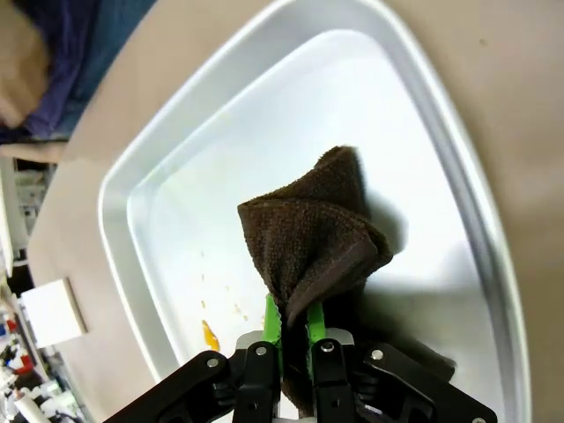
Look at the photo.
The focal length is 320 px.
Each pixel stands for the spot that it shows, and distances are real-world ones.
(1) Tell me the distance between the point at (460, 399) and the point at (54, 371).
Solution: Around 263.9 cm.
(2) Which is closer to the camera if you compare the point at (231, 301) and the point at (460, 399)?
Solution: The point at (460, 399).
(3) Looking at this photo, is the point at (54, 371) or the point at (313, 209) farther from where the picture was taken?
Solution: The point at (54, 371).
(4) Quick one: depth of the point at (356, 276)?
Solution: Around 12.1 cm.
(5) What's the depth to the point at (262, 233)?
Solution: Around 12.7 cm.
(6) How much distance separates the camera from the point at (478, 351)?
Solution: Around 12.5 cm.
